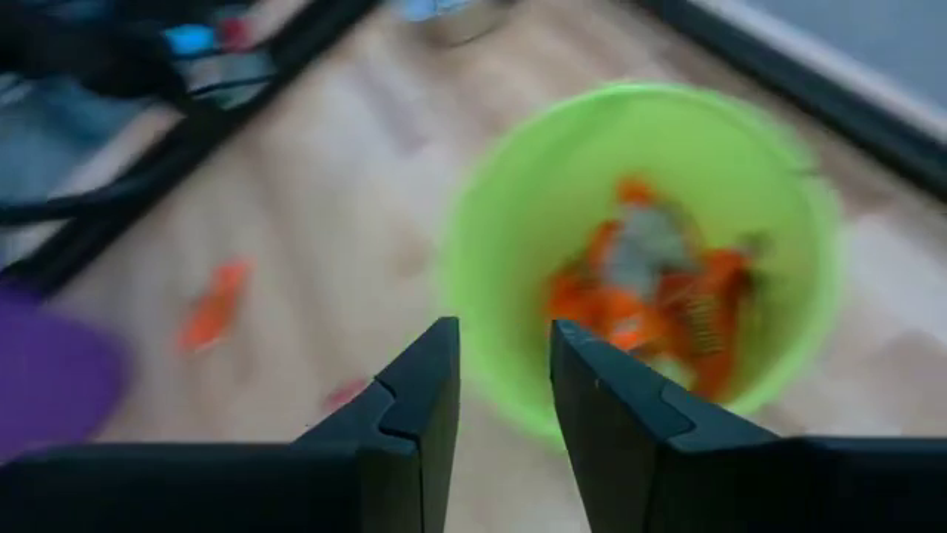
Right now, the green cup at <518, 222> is 15 centimeters from the gripper tips.
